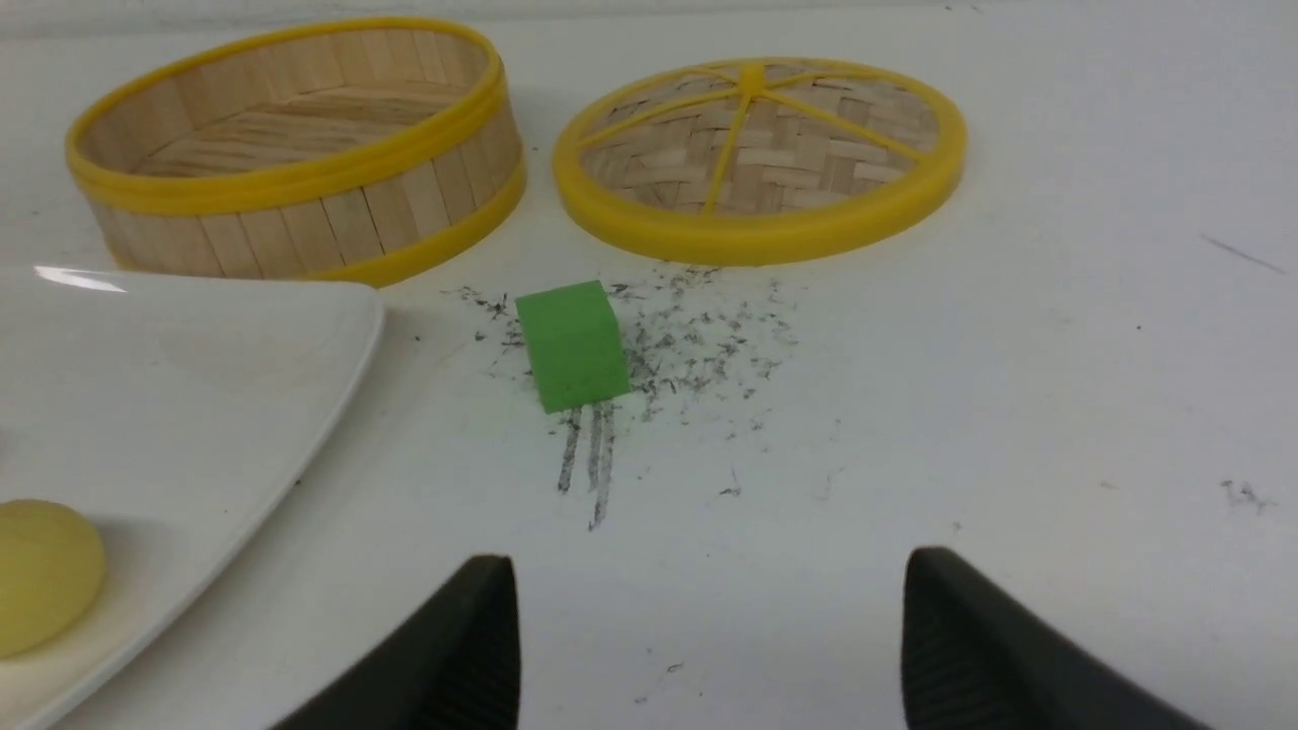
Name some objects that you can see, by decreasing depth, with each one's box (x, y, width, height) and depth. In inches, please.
1. yellow round object: [554, 58, 412, 208]; 17.8 in
2. bamboo steamer basket: [66, 18, 459, 268]; 16.3 in
3. white plate: [0, 267, 383, 463]; 14.6 in
4. green cube: [515, 281, 116, 133]; 13.4 in
5. yellow round object: [0, 500, 105, 158]; 10.7 in

